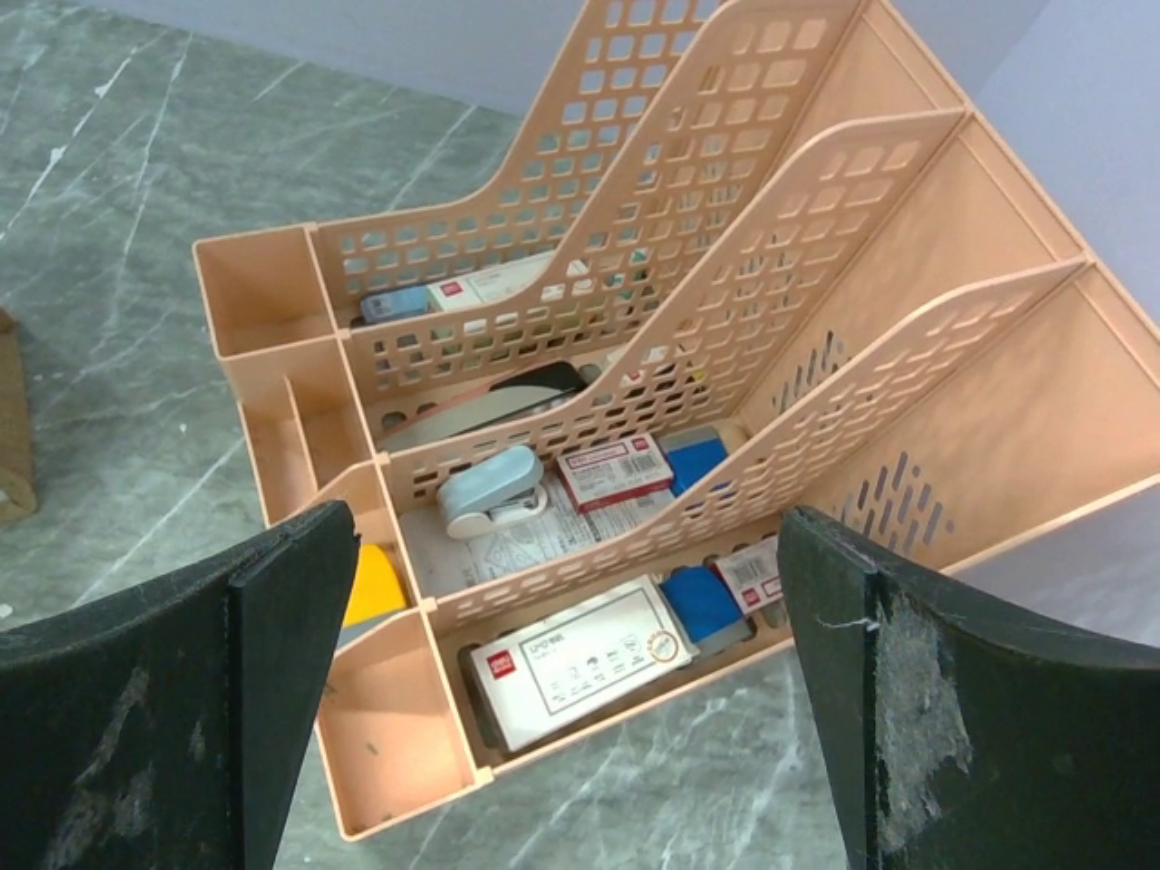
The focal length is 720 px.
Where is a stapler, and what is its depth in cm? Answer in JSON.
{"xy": [493, 497], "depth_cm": 41.0}
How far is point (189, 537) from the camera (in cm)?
41.3
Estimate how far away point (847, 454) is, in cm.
40.3
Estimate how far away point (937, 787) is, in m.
0.084
